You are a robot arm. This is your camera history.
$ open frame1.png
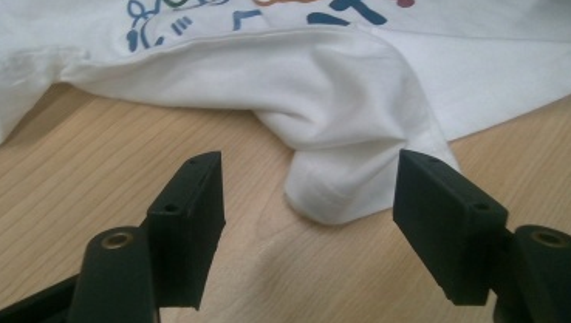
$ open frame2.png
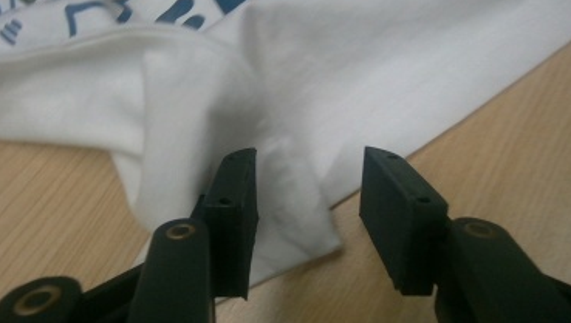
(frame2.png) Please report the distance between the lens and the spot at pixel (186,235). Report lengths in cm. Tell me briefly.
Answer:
Approximately 6.6 centimetres.
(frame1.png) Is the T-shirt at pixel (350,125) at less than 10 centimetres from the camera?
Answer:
No
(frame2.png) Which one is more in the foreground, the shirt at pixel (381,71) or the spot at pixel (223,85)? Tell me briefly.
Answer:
That's the spot at pixel (223,85).
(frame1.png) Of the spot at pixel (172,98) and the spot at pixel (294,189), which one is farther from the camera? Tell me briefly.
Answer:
Probably the spot at pixel (172,98).
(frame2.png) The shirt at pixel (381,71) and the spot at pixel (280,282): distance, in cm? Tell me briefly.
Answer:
Best guess: 8.9 centimetres.
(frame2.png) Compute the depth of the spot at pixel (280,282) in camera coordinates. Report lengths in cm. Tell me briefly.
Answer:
It's roughly 11.5 centimetres from the lens.
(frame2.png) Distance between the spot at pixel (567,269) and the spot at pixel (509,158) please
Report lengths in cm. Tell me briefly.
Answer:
About 3.7 centimetres apart.
